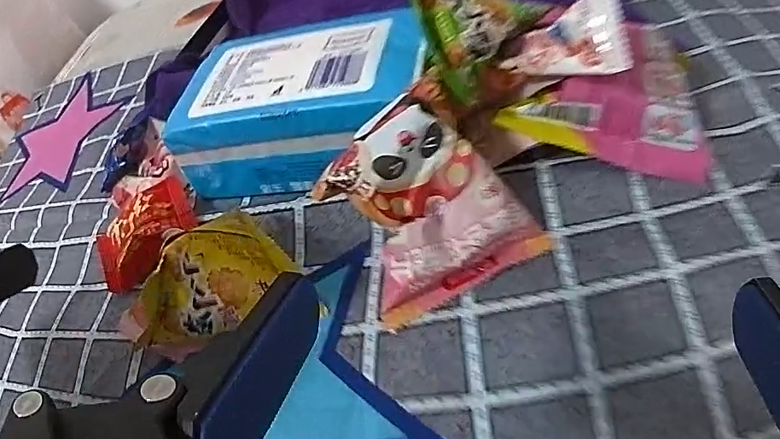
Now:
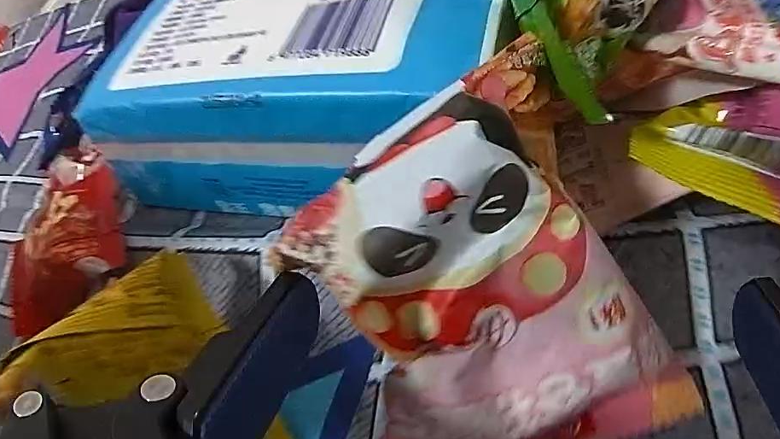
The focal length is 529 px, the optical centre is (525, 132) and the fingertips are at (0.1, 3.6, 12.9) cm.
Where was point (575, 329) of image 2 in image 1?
[475, 200]
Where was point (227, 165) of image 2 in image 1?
[272, 156]
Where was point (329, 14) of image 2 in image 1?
[330, 64]
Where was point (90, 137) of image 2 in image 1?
[171, 151]
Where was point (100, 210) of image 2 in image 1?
[174, 201]
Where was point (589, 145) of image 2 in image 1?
[482, 127]
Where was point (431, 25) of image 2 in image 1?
[387, 64]
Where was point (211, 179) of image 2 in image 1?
[260, 168]
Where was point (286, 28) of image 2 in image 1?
[306, 73]
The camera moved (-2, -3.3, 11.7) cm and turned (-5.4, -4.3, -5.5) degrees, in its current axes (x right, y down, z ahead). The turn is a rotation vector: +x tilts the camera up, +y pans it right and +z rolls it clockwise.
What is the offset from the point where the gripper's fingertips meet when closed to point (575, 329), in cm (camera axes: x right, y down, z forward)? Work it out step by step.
Same point in image 1: (475, 200)
Lens distortion: small
Corrected for the turn = (475, 200) rotated by (5.4, 4.3, 5.5) degrees = (511, 146)
Disparity in y = 146 − 329 = -183 px
Pixels from centre = 146 − 132 = 14 px
Depth = (focal length × move down − pixels from centre × move ahead) ÷ disparity = (529 × (-3.3) − 14 × 11.7) ÷ (-183) = (-1745.7 − 163.8) ÷ (-183) = -1909.5 ÷ (-183) = 10.4 cm
Right of the camera ≈ 1.0 cm
Down from the camera ≈ 4.1 cm
From the fingertips = (right, down, depth) − fingertips = (1.0, 4.1, 10.4) − (0.1, 3.6, 12.9) = (0.9, 0.5, -2.5) cm
Between the fingers? maybe
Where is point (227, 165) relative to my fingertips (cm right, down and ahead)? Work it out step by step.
Same point in image 1: (272, 156)
Lens distortion: noticeable, but triangulation still works here
Corrected for the turn = (272, 156) rotated by (5.4, 4.3, 5.5) degrees = (320, 84)
Disparity in x = 320 − 227 = 93 px
Pixels from centre = 320 − 525 = -205 px
Depth = (focal length × move right − pixels from centre × move ahead) ÷ disparity = (529 × (-2) − (-205) × 11.7) ÷ 93 = (-1058 − (-2398.5)) ÷ 93 = 1340.5 ÷ 93 = 14.4 cm
Right of the camera ≈ -9.2 cm
Down from the camera ≈ 1.0 cm
From the fingertips = (right, down, depth) − fingertips = (-9.2, 1.0, 14.4) − (0.1, 3.6, 12.9) = (-9.3, -2.6, 1.5) cm
Between the fingers? no
